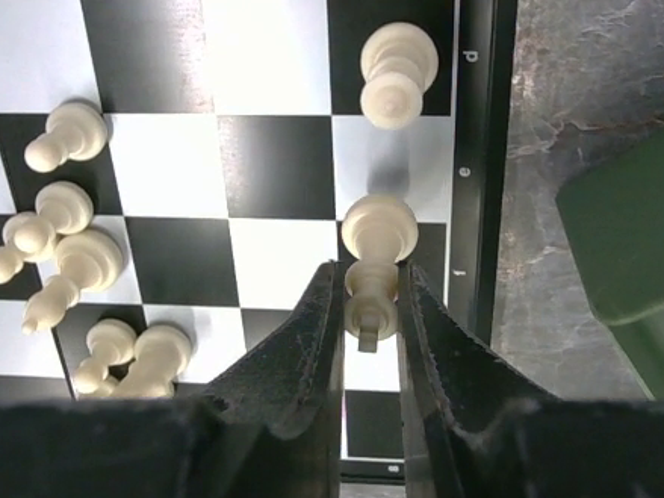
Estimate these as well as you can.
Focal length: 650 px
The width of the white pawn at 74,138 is 1.4cm.
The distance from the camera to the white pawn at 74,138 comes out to 17.2cm.
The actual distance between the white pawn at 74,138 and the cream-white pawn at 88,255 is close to 3.6cm.
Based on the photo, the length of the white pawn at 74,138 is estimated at 2.1cm.
